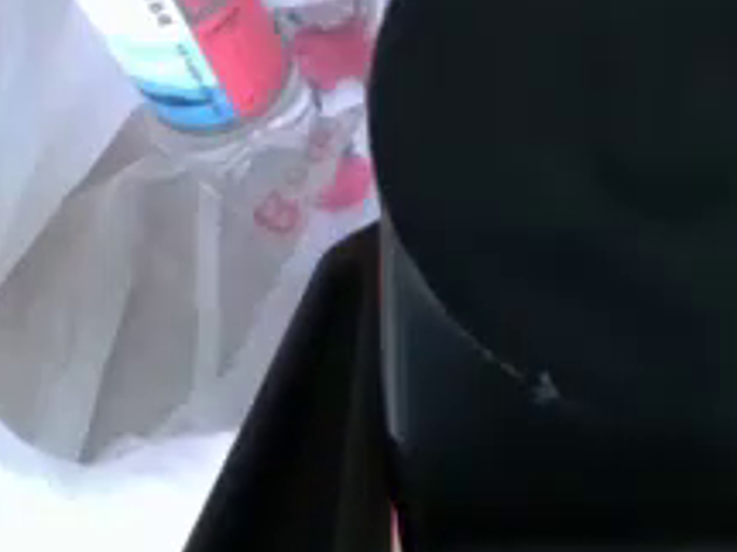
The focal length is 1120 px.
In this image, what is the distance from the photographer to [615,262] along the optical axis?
0.065m

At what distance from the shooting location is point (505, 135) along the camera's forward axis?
0.066 meters

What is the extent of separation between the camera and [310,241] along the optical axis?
0.435m

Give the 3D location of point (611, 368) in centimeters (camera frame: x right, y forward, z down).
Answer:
(1.5, 6.5, 0.5)

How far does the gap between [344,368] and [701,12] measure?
0.170ft

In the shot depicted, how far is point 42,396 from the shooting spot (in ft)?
1.412

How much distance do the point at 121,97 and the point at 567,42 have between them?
40.8 cm

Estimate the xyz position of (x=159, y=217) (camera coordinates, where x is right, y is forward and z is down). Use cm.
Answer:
(-8.1, 45.0, -2.3)

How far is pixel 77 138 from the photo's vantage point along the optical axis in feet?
1.488

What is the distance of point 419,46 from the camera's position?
67 millimetres

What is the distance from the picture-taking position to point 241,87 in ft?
1.318

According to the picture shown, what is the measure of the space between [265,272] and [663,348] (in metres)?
0.372

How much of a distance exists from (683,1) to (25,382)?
1.313 feet

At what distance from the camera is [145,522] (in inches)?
12.54

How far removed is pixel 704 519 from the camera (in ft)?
0.295

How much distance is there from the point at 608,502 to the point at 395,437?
0.060ft

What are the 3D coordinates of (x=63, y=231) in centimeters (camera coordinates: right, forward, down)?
(-11.9, 45.3, -1.8)
